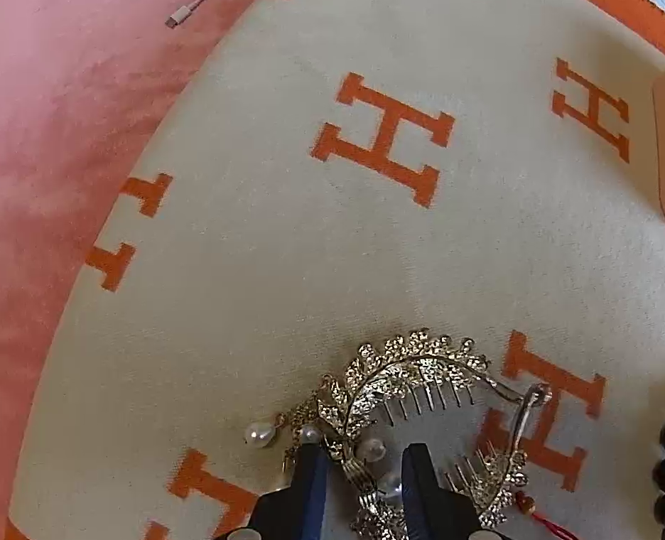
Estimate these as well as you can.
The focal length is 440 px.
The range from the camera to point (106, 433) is 12 cm.
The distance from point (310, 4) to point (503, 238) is 14 cm.
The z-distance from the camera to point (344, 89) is 16 cm.
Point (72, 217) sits 27 cm from the camera.
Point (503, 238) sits 15 cm from the camera.
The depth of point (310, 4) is 18 cm.
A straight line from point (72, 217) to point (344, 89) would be 22 cm long.
